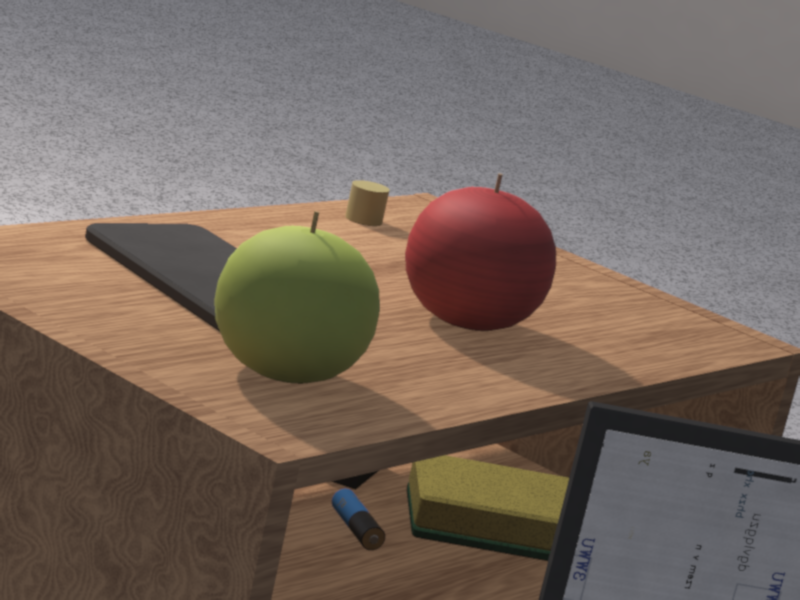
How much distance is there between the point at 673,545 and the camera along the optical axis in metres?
0.902

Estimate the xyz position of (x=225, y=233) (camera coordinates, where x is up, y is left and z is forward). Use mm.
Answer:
(38, 99, 1172)

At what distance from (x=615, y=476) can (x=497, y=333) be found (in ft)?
0.723

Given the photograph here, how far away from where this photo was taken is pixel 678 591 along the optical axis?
2.980 feet

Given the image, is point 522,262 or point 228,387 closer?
point 228,387

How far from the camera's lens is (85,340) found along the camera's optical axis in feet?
3.122

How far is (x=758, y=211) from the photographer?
3.523 metres

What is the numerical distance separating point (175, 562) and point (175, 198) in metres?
1.932

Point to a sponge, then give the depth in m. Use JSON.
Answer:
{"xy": [485, 506], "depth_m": 1.151}

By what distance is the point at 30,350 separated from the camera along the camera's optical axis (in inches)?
37.54

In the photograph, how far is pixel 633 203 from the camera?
3377 millimetres

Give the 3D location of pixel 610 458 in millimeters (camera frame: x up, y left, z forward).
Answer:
(-68, -91, 888)

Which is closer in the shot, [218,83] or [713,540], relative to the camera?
[713,540]

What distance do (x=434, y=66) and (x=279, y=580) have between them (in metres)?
3.195

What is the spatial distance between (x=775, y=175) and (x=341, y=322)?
303.6cm

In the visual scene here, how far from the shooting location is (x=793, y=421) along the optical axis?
2.441m

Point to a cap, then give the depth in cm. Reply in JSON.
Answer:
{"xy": [367, 203], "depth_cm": 125.0}

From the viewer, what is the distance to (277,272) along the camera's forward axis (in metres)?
0.919

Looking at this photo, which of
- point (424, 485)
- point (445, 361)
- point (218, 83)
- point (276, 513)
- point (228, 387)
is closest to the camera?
point (276, 513)
